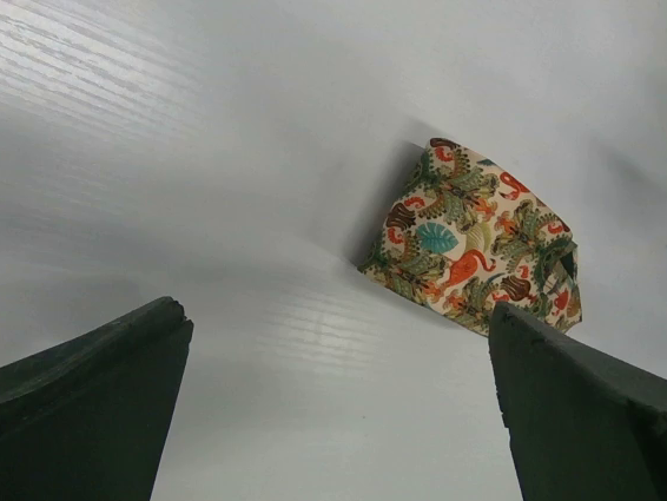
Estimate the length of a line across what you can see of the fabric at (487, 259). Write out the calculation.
Physical size: about 6.4 cm
Endpoints: (454, 321), (527, 188)
Size in pixels = sqrt((527 - 454)^2 + (321 - 188)^2) = 152 px
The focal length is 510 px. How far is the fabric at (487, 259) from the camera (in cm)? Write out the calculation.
Depth = focal length * physical size / size in pixels = 510 * 6.4 / 152 = 21.5 cm
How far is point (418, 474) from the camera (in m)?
0.299
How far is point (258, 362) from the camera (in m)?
0.221
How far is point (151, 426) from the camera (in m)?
0.123
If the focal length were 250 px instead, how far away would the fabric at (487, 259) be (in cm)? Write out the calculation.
Depth = focal length * physical size / size in pixels = 250 * 6.4 / 152 = 10.5 cm
